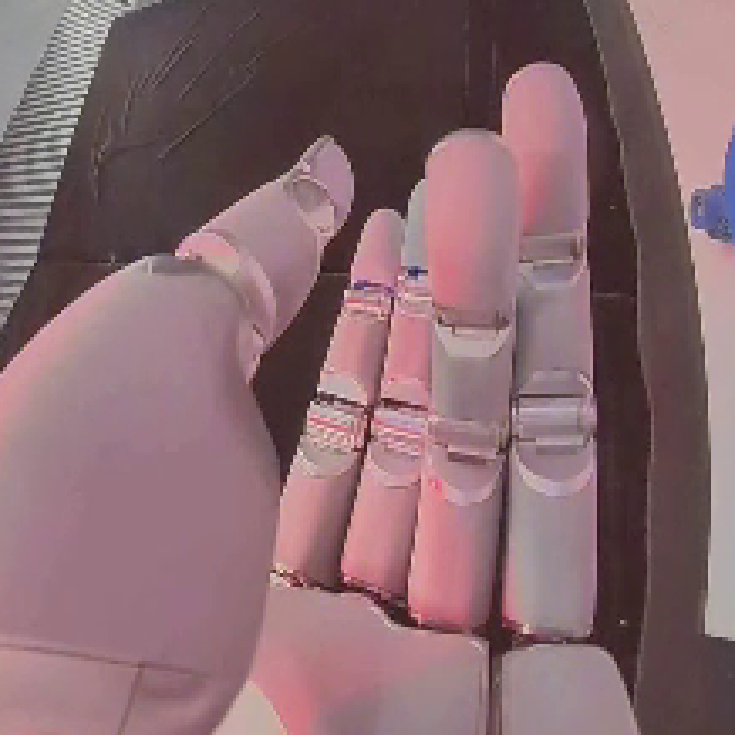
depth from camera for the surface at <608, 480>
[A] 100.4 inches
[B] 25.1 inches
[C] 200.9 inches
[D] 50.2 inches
B
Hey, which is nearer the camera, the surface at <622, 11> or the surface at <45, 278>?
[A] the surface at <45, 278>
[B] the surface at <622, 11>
B
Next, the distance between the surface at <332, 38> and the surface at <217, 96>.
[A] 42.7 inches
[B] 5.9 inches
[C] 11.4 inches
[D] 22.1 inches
C
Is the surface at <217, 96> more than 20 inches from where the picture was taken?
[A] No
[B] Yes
B
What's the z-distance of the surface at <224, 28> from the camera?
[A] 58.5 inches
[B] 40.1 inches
B
